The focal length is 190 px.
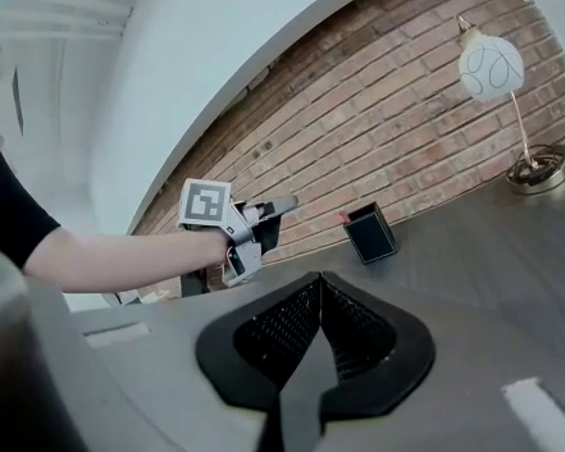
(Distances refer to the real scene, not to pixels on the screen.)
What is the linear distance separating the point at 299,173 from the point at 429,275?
51.5cm

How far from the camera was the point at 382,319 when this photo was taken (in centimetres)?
6.7

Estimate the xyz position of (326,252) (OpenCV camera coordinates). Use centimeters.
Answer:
(15.1, 9.8, 68.2)

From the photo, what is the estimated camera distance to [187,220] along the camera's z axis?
261 millimetres

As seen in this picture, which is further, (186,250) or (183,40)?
(183,40)

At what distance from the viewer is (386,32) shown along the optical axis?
315 mm

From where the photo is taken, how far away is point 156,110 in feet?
2.654

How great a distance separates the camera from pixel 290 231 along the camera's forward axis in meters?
0.792

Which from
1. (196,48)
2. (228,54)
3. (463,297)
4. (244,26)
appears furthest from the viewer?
(196,48)

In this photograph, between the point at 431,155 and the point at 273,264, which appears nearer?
the point at 431,155

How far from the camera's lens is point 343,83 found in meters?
0.454

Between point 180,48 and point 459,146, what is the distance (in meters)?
1.126

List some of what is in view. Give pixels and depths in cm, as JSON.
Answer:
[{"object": "pen holder", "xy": [370, 233], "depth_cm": 42.0}]

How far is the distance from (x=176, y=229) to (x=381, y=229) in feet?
4.566

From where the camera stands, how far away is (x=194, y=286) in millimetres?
1048

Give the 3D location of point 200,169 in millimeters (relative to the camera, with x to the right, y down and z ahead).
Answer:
(-433, -274, 966)

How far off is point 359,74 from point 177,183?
115.5 centimetres

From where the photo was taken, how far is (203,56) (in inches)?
21.17
